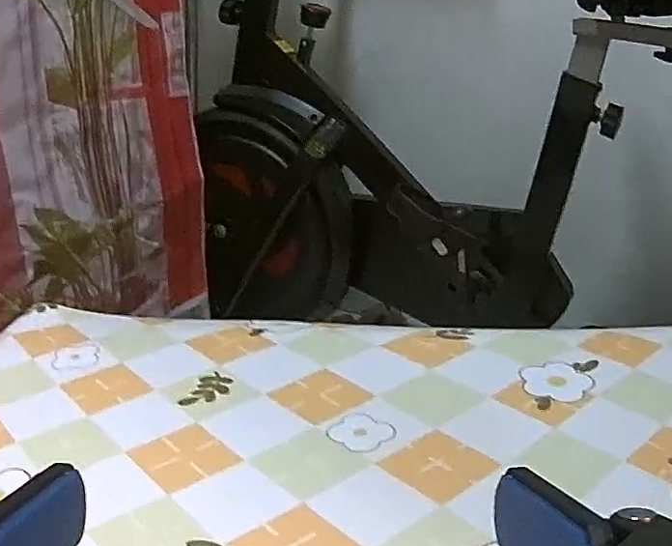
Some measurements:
In this photo, of point [103, 5] and point [343, 240], the more distant one is point [343, 240].
The picture puts point [222, 50] at a depth of 1.47 metres.
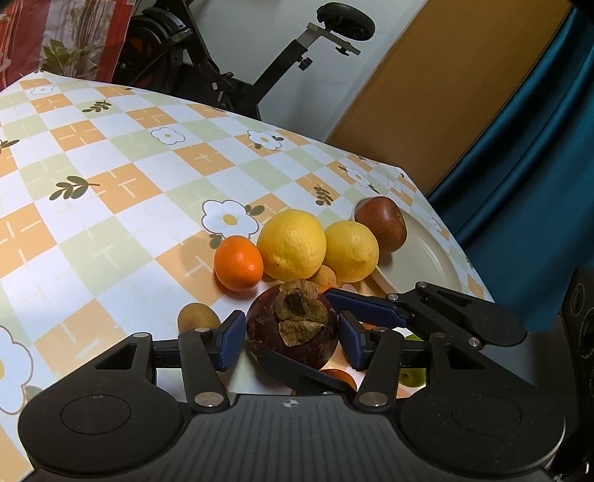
In this photo, of point [154, 459] and point [487, 350], the more distant one is point [487, 350].
The picture puts point [528, 185] at a depth of 0.47 metres.
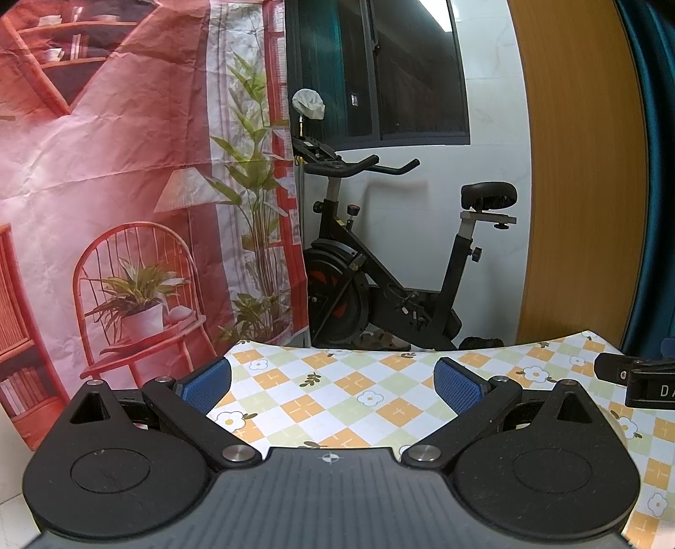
In this photo, of point [533, 386] and point [381, 72], the more distant one is point [381, 72].
The picture puts point [285, 362] at a depth of 0.64 metres.
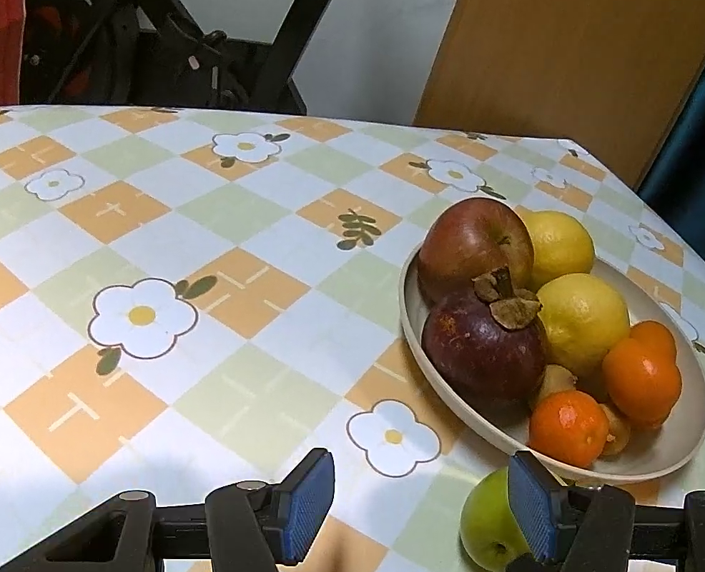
In this photo, of point [578, 140] and point [234, 315], the more distant one is point [578, 140].
The picture puts point [465, 249] at a depth of 0.27 metres.
